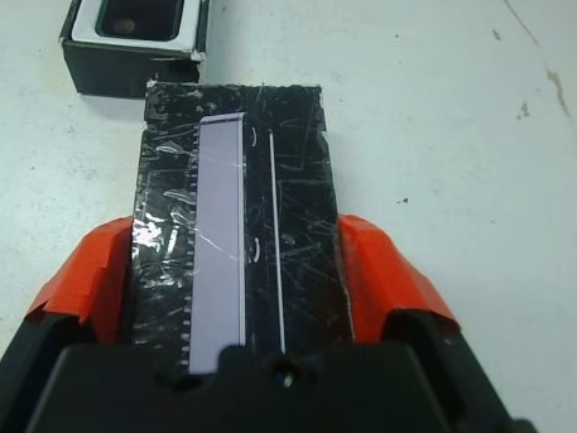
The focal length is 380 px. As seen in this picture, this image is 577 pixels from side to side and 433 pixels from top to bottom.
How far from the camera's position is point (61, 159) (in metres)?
0.125

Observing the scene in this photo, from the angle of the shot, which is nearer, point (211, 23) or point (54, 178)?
point (54, 178)

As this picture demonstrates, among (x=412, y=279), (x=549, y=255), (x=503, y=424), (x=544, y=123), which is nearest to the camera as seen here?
(x=503, y=424)

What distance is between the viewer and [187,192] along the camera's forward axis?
10.9 cm

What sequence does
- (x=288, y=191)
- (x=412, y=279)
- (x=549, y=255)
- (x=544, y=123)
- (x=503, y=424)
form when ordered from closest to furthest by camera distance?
(x=503, y=424) → (x=412, y=279) → (x=288, y=191) → (x=549, y=255) → (x=544, y=123)

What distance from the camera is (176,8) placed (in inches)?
5.65

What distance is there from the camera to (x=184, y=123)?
12.1 centimetres

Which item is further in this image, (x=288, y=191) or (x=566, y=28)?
(x=566, y=28)

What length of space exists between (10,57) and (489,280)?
0.639 ft

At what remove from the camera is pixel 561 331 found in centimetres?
12.8

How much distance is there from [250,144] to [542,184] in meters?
0.114

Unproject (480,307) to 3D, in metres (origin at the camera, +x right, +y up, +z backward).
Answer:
(0.060, -0.029, -0.127)

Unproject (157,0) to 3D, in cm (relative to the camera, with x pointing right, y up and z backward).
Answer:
(-4.9, 7.9, -14.4)

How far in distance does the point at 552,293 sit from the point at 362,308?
0.260 feet

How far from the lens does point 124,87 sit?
13.9 centimetres

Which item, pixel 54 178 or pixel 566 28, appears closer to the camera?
pixel 54 178

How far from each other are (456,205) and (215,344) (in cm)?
10.2

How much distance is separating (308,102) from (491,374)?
0.100 meters

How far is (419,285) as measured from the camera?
0.295 ft

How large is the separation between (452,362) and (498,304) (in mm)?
67

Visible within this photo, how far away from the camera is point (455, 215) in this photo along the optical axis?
144mm

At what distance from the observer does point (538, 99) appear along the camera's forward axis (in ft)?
0.605

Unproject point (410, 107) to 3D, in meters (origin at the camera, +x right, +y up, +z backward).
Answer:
(0.049, 0.043, -0.168)
